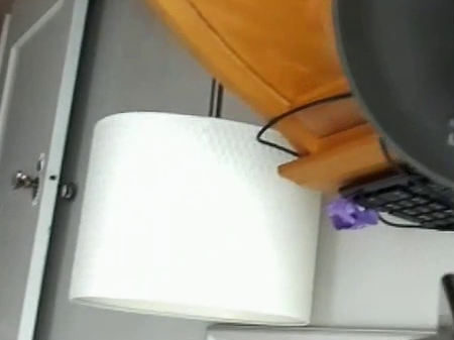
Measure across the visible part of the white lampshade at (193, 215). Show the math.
Real size ≈ 29.9 cm
Edges: (83, 201), (318, 231)
Size in the image = √((318 - 83)² + (231 - 201)²) = 237 px
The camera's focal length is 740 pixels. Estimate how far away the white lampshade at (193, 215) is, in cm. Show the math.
Depth = focal length × real size / size in the image = 740 × 29.9 / 237 = 93.4 cm
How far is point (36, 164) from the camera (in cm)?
235.0
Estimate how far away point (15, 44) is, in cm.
298.7
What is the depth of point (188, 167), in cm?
88.3
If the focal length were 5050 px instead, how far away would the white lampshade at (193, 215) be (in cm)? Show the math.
Depth = focal length × real size / size in the image = 5050 × 29.9 / 237 = 637.1 cm
